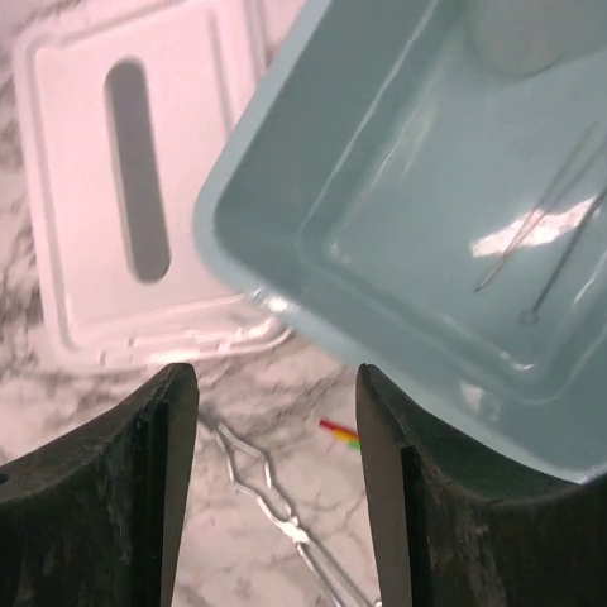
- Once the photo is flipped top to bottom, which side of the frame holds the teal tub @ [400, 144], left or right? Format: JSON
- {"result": "right"}
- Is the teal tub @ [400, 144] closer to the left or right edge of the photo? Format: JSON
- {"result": "right"}
